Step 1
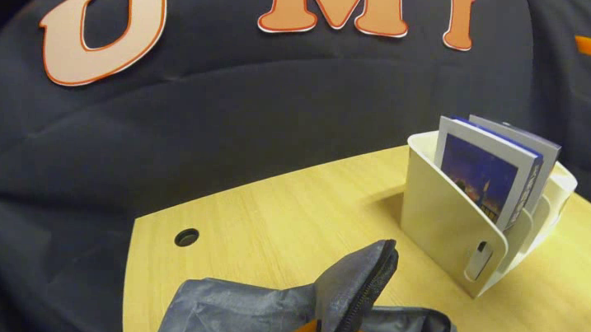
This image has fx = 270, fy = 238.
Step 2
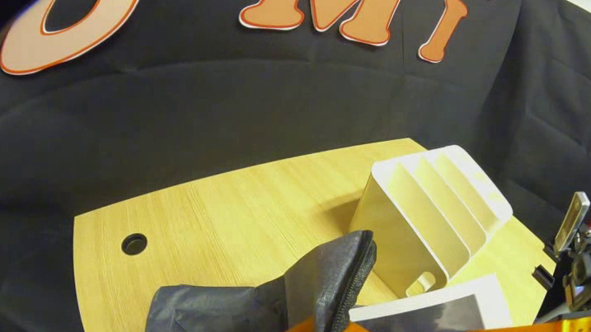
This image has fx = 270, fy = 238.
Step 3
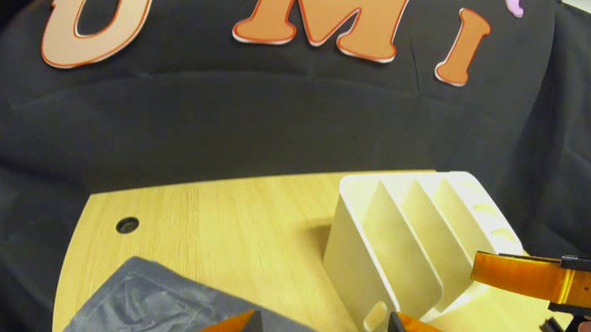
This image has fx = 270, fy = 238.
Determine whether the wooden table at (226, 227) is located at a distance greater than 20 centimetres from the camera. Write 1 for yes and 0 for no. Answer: 1
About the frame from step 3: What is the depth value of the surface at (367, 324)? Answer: 33.9 centimetres
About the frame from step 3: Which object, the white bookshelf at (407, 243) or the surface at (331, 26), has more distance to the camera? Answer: the surface at (331, 26)
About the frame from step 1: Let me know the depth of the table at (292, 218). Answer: 55.7 centimetres
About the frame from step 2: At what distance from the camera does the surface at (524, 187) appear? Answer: 90.1 centimetres
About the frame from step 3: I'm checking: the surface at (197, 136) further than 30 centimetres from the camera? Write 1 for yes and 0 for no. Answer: 1
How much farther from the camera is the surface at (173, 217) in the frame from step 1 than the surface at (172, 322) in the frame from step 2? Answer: 32.5 centimetres
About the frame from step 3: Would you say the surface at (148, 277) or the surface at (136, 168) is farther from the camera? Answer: the surface at (136, 168)
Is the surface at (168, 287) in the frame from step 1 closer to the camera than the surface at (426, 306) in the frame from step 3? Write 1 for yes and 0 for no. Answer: 0
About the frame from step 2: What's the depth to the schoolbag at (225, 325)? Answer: 30.6 centimetres
